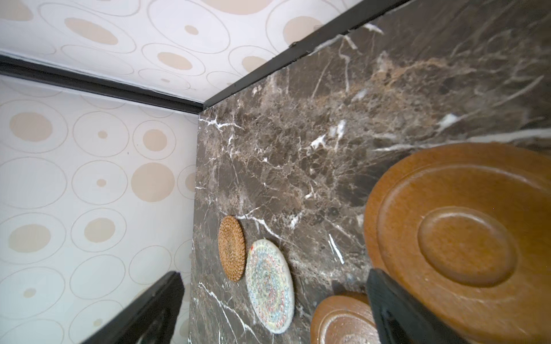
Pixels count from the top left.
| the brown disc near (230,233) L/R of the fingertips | Left |
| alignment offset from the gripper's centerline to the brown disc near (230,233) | Left by 0.078 m; down by 0.166 m |
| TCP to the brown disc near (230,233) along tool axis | 0.205 m |
